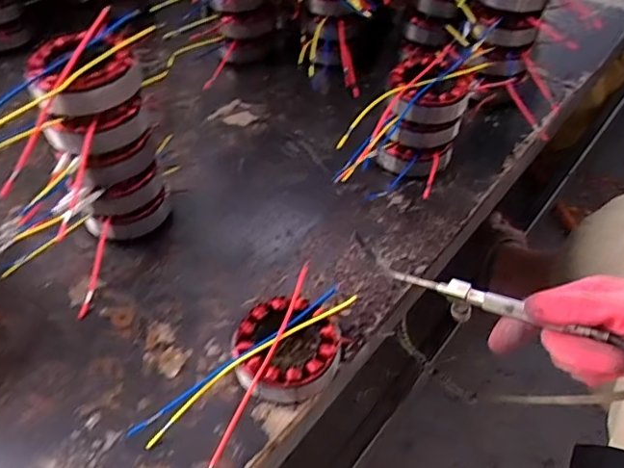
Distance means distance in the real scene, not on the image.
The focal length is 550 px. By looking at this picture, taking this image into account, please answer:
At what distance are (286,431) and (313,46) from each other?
51.4 cm

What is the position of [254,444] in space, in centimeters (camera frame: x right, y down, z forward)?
(-4.5, 16.4, 42.6)

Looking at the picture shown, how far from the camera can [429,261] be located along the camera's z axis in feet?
1.80

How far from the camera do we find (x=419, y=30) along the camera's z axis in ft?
2.35

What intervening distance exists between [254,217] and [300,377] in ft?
0.74

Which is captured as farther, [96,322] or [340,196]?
[340,196]

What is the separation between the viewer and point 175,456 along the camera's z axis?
41.9 centimetres

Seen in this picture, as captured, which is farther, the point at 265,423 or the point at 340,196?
the point at 340,196

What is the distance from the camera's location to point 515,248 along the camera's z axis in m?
0.92

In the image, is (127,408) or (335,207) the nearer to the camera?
(127,408)

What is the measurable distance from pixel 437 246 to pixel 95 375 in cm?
34.5

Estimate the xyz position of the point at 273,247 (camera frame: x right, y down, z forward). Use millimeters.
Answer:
(-40, 14, 567)

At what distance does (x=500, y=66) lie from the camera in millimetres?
656

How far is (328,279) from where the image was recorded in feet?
1.75

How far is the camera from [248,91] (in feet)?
2.52

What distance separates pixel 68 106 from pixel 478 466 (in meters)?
0.85

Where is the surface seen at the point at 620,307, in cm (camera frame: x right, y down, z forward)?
(18.6, 4.4, 32.5)

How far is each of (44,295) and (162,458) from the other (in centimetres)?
21.1

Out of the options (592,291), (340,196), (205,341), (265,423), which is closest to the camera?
(592,291)

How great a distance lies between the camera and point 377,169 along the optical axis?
629 mm

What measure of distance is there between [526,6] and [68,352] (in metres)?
0.60

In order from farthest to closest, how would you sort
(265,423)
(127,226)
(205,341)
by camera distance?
(127,226) > (205,341) > (265,423)

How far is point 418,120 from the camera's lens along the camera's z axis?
566 mm
